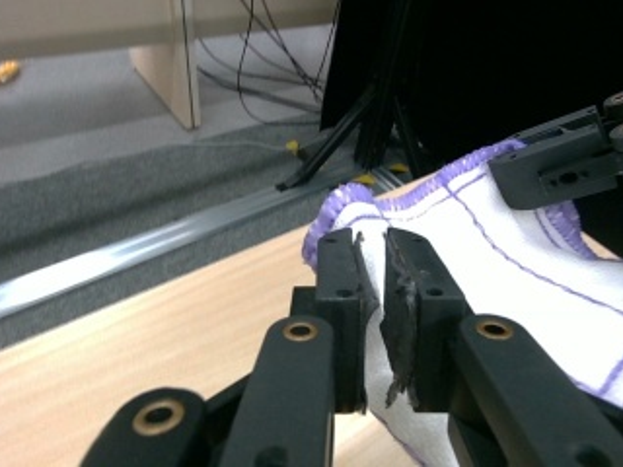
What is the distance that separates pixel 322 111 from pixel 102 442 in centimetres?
144.0

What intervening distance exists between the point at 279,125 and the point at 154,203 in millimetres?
608

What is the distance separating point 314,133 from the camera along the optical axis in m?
1.645

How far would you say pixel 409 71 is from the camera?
1276 millimetres

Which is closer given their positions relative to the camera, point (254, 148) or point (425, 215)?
point (425, 215)

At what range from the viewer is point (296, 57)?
2035mm

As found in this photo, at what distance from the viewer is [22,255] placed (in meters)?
1.092

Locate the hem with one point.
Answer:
[343,199]

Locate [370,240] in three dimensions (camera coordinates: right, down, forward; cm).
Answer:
(1.5, 0.2, 10.8)

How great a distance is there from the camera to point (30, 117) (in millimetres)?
1499

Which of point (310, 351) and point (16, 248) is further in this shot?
point (16, 248)

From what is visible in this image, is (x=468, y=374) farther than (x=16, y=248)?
No

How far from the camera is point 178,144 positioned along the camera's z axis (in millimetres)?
1494

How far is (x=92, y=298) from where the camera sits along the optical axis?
3.396ft

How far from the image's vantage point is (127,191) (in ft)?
4.265

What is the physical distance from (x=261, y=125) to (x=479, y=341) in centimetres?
165.1

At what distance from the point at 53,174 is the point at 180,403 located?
1.479m

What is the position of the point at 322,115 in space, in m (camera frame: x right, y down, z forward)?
(0.038, -0.400, 1.435)
